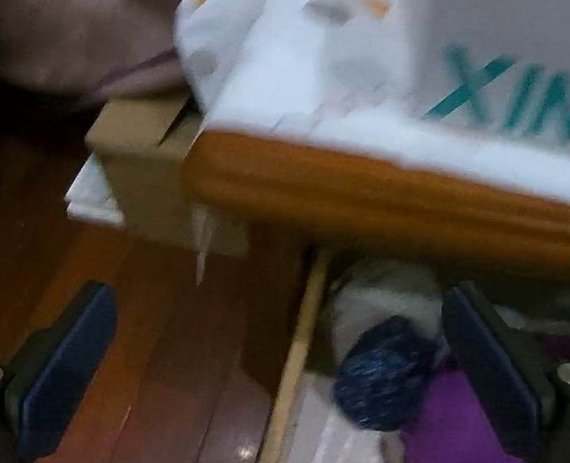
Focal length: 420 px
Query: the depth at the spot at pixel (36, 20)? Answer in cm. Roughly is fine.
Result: 54 cm.
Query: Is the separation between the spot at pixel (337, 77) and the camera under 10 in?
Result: Yep.
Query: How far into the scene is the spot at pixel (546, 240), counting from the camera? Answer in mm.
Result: 161 mm.
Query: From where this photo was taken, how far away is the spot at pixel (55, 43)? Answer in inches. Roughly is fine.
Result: 23 in.
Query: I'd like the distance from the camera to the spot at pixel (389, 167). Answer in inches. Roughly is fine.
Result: 7 in.
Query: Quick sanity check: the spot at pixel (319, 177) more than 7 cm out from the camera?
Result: Yep.
